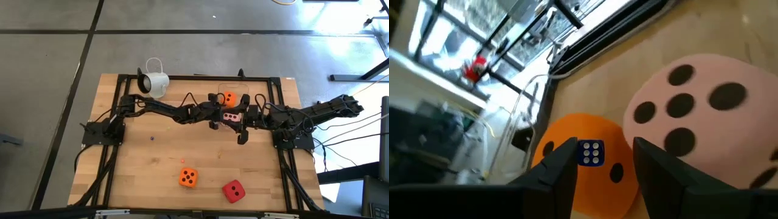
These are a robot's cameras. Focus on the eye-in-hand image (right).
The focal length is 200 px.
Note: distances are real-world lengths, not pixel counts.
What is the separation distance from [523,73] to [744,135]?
4.01 m

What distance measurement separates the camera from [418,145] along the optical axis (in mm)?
3093

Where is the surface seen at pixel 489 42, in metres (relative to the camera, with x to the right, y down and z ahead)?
(-1.749, -1.278, 3.594)

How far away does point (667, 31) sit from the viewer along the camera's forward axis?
290mm

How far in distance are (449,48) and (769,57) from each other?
459.3cm

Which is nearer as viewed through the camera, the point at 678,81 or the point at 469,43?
the point at 678,81

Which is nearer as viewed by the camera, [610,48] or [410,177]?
[610,48]

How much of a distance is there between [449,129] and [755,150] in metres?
4.23

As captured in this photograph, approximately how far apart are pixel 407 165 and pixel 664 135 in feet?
12.85

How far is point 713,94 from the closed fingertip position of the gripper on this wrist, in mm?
68

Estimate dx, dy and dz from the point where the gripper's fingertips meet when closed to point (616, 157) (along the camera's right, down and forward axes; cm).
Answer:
(1.7, 2.0, 5.6)

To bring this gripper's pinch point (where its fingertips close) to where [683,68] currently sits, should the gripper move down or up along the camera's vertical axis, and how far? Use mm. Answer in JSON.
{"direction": "up", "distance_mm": 48}

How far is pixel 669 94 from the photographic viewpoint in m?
0.13

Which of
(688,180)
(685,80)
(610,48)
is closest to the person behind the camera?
(688,180)

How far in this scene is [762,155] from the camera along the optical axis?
89mm

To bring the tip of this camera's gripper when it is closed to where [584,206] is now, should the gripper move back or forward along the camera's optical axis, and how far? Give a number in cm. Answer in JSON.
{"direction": "forward", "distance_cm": 4.5}

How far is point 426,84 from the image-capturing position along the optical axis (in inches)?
142.00

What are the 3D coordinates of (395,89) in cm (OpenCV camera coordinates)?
(-319.1, -37.2, 327.5)

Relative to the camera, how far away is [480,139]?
11.924 feet

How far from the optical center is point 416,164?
2952 mm

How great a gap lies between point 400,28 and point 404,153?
2114 mm

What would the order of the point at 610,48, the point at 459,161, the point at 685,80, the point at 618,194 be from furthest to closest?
the point at 459,161, the point at 610,48, the point at 618,194, the point at 685,80

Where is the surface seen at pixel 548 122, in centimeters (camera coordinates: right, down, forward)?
(-7.3, 2.2, 39.3)

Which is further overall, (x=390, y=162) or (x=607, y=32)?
(x=390, y=162)

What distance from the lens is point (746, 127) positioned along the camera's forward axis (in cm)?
9.3

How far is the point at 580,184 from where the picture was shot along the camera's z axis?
0.497 ft

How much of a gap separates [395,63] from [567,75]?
4.47 m
